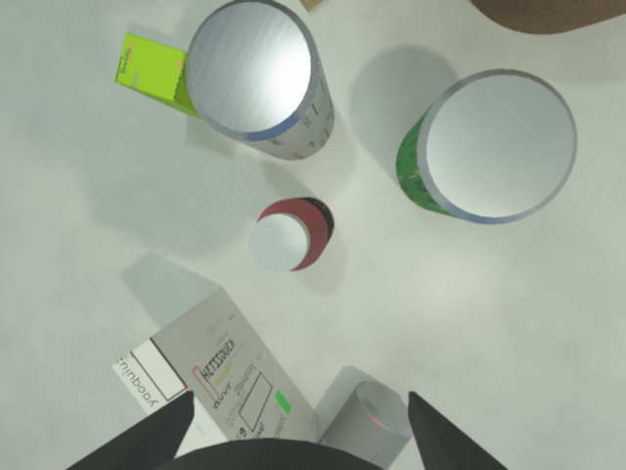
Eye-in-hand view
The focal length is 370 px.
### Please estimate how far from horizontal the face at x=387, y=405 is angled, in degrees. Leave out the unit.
90

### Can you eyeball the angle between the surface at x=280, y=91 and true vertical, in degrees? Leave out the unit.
90

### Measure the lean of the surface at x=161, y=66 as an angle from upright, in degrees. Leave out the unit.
90

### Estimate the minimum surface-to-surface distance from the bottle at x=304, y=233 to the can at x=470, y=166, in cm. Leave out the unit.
5.7

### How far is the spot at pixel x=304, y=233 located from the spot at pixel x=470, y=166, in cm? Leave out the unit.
8.7

